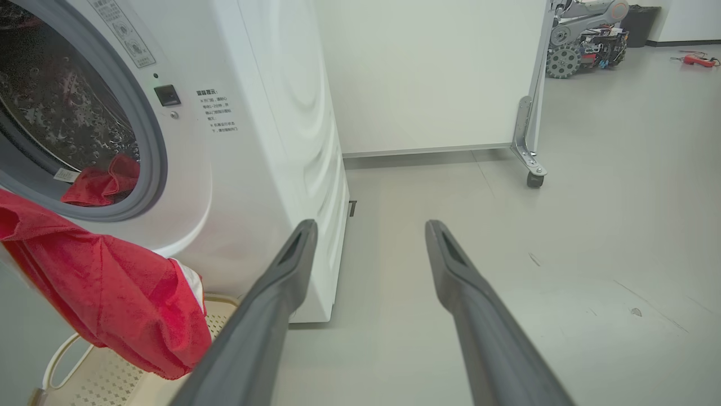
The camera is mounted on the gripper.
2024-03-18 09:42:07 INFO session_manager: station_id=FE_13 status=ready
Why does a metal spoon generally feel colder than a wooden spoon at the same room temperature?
Metal conducts heat away from the hand more quickly than wood does.
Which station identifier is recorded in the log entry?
The identifier is FE_13.
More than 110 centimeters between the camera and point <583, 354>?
Nope
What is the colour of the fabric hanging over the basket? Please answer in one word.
Red
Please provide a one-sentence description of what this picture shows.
The picture shows a gripper's two fingers in front of a pale floor, with a front-loading laundry machine, cloth and a basket on the left and a white panel on a wheeled stand in the background.
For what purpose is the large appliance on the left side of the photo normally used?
It is normally used for doing laundry.
